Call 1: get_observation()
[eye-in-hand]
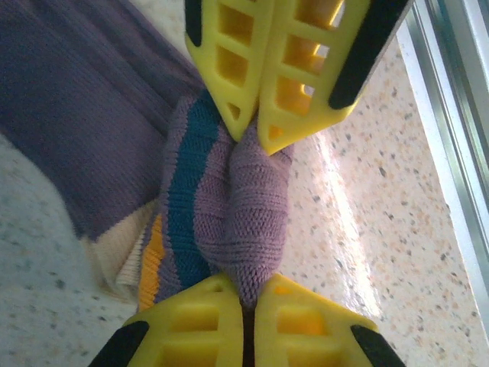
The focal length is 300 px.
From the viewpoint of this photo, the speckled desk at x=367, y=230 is 147 millimetres away.
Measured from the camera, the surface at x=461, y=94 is 162 millimetres away.
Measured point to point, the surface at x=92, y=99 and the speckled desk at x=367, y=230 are 141 millimetres apart.
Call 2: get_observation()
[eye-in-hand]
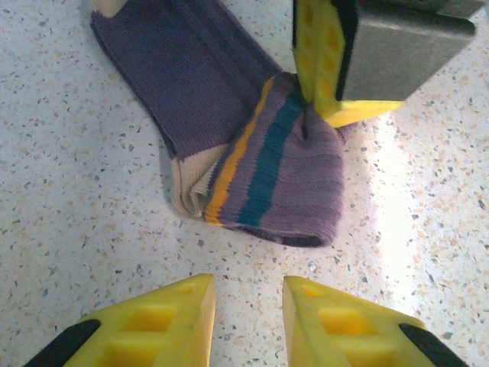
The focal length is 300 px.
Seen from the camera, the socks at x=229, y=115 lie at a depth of 173 millimetres.
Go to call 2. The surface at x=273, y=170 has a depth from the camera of 125 millimetres.
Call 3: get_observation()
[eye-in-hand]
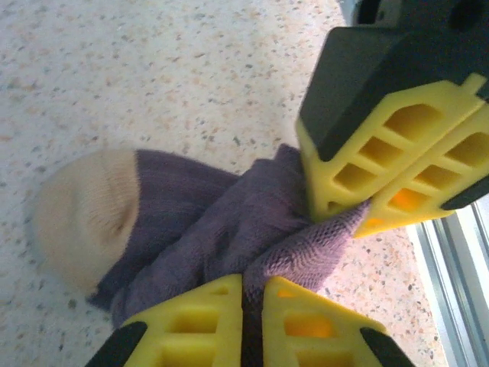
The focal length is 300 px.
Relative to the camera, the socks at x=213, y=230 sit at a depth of 114 millimetres.
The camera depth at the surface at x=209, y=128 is 163 millimetres.
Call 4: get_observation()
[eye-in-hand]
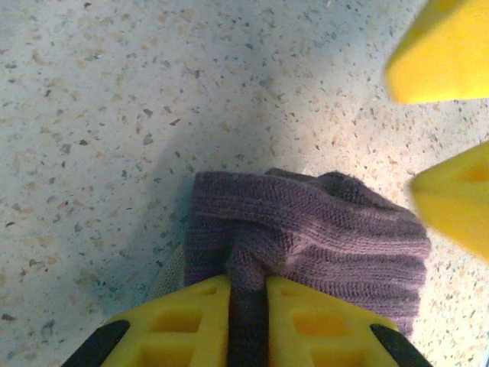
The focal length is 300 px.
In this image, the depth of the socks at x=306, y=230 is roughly 78 millimetres.
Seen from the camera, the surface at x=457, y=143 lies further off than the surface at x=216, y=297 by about 96 millimetres.
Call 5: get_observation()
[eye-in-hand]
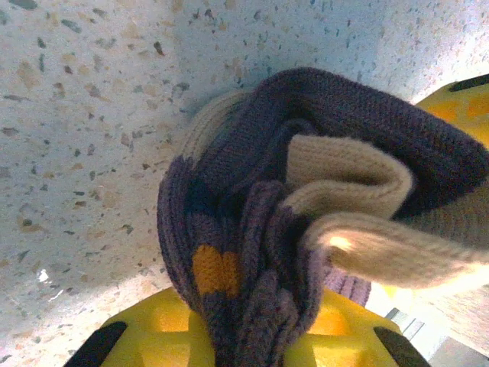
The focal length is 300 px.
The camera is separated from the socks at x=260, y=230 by 67 millimetres.
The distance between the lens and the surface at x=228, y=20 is 87 millimetres.
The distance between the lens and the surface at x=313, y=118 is 84 millimetres.
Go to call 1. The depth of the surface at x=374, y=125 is 151 millimetres.
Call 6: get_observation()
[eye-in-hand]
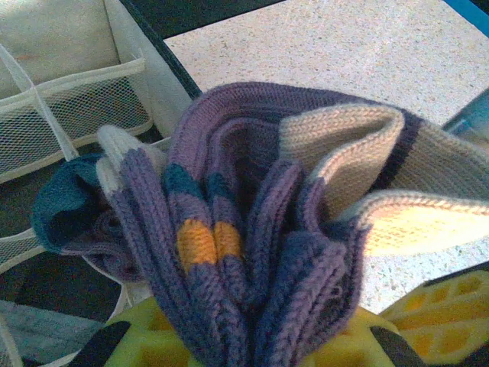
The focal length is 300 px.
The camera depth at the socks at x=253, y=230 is 64 millimetres.
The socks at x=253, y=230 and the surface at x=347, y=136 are 33 millimetres apart.
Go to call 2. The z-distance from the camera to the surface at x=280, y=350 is 154 millimetres.
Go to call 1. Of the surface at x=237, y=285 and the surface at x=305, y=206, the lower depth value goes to the surface at x=237, y=285.
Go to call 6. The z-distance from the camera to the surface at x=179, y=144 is 69 millimetres.
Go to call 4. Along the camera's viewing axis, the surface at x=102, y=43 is 103 millimetres out.
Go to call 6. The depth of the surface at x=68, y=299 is 195 millimetres.
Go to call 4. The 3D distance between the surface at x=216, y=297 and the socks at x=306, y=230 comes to 29 millimetres.
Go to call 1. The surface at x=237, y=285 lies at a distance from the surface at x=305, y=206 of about 74 millimetres.
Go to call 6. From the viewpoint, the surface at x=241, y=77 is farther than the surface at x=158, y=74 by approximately 131 millimetres.
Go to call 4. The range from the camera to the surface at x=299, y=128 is 132 millimetres.
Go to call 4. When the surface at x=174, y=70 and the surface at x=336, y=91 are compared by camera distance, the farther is the surface at x=336, y=91.
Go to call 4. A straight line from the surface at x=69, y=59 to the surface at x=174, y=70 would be 35 millimetres long.
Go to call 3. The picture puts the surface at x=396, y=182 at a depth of 88 millimetres.
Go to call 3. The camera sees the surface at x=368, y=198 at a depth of 94 millimetres.
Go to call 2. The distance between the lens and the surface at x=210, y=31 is 186 millimetres.
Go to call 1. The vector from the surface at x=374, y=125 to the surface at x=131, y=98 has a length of 119 millimetres.
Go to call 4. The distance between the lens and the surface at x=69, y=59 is 99 millimetres.
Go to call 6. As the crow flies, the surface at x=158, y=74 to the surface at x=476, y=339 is 193 millimetres.
